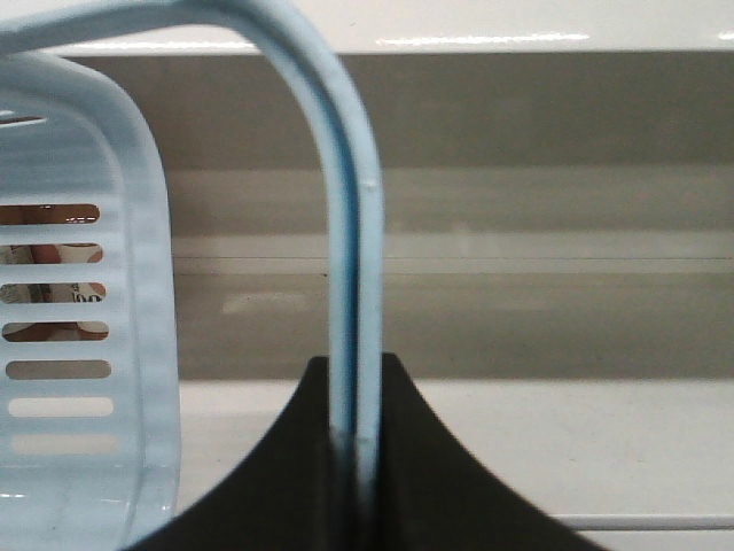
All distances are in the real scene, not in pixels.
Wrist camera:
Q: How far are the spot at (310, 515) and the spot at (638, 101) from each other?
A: about 586 millimeters
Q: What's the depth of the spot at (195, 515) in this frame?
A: about 66 millimeters
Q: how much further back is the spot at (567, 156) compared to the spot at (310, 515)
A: about 512 millimeters
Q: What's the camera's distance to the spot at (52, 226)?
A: about 248 millimeters
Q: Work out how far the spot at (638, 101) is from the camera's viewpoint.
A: about 552 millimeters
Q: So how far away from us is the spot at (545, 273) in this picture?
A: about 664 millimeters
